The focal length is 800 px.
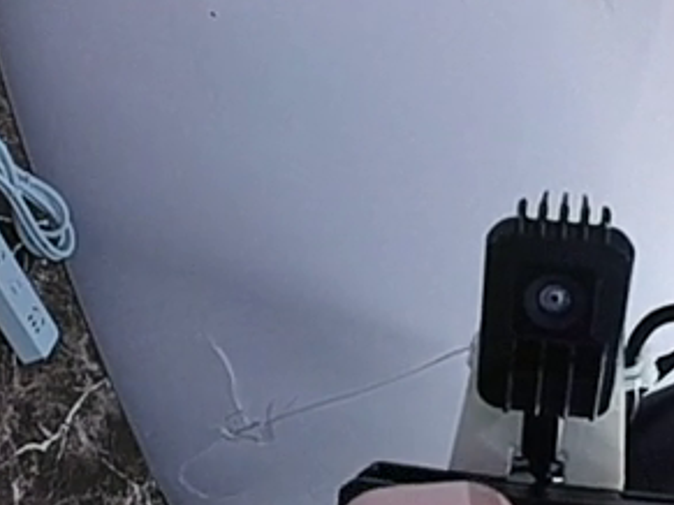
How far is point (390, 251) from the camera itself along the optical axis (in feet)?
2.71

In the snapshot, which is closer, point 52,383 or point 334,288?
point 52,383

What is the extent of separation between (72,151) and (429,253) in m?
0.42

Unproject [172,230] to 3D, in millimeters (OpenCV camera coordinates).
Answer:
(-180, -24, 861)

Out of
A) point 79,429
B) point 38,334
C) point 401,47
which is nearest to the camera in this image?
point 38,334

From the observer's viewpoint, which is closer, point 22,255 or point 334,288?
point 22,255

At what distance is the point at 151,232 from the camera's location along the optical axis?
865mm

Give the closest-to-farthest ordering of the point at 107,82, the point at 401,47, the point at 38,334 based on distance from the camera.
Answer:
the point at 38,334, the point at 401,47, the point at 107,82

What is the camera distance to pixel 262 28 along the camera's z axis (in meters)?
0.82

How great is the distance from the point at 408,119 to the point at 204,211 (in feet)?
0.79

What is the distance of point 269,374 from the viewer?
86.2 cm

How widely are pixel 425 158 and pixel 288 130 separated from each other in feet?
0.48

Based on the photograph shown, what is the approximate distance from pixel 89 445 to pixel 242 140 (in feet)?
1.15

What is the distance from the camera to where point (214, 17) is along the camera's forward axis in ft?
2.73

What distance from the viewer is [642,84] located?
76.6 cm

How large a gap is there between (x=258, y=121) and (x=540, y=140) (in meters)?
0.30

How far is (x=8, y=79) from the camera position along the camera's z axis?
871 millimetres

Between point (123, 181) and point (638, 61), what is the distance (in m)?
0.57

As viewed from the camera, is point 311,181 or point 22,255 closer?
point 22,255

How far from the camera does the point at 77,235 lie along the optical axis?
878 mm

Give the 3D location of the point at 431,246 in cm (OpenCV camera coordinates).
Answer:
(9.8, -0.6, 81.9)

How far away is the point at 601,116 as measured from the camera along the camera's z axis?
2.550 feet

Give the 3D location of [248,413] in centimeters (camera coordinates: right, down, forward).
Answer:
(-9.9, 17.8, 87.1)
